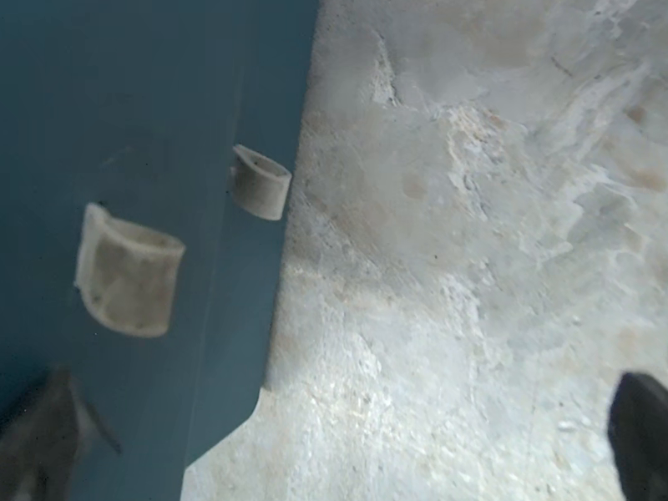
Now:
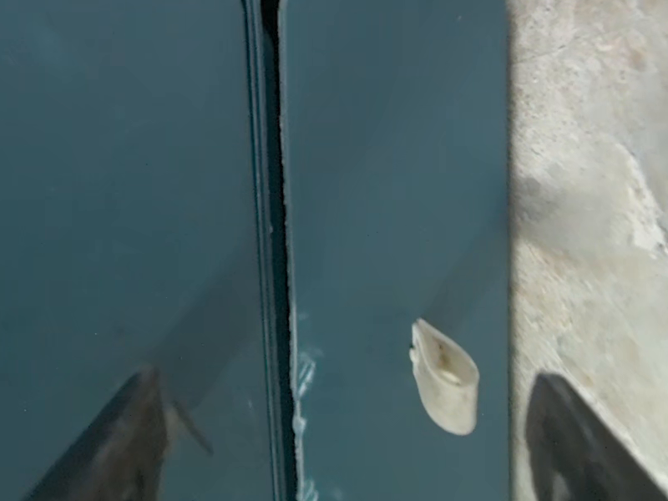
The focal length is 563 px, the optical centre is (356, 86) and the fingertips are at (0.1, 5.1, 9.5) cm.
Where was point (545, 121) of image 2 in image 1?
[323, 14]
